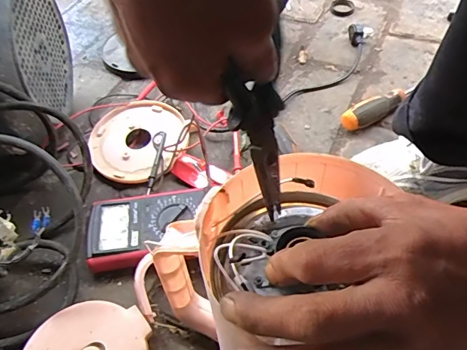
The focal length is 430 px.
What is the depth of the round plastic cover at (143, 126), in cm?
60.6
